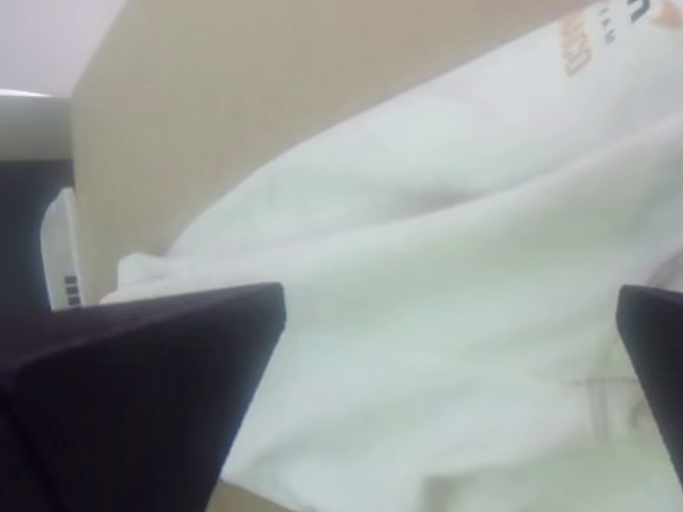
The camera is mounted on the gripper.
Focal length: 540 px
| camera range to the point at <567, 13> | 160mm |
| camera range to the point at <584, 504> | 168mm |
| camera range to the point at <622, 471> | 155mm |
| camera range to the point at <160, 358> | 74mm |
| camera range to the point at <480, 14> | 187mm |
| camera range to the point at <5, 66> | 815mm |
